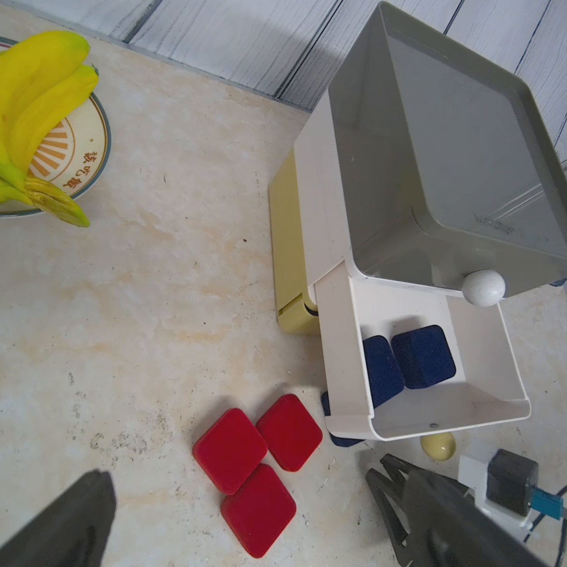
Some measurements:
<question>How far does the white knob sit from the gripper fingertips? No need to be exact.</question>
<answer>0.24 meters</answer>
